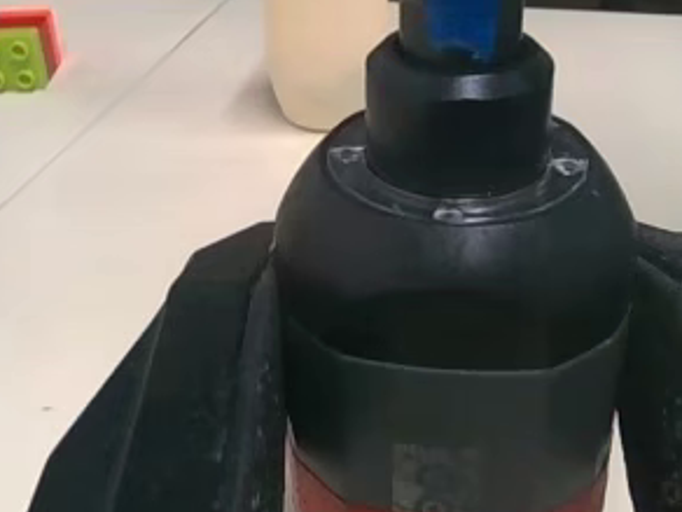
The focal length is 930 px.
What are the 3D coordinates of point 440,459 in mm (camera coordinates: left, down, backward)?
(-8, 17, -79)

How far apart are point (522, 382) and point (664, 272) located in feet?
0.054

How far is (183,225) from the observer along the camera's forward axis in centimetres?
37.7

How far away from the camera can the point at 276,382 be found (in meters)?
0.081

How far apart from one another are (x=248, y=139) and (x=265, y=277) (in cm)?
36.4

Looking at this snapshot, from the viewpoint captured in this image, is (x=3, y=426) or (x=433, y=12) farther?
(x=3, y=426)

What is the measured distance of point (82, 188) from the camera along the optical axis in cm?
40.7

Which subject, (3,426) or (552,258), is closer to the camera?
(552,258)

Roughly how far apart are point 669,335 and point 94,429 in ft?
0.151

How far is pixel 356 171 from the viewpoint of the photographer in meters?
0.078

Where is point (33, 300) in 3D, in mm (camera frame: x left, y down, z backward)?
(111, 16, -340)

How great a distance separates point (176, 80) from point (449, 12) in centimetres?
45.1

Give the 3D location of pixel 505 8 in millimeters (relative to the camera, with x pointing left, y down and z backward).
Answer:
(-13, -19, -70)

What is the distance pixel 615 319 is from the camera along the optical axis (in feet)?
0.254

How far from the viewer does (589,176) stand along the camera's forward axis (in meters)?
0.078

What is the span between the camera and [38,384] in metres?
0.301

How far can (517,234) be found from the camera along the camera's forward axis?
7.2 cm

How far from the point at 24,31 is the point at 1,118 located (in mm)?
53

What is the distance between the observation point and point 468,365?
74mm

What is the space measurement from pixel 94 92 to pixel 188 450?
45.9cm

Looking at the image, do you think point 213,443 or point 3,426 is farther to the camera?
point 3,426
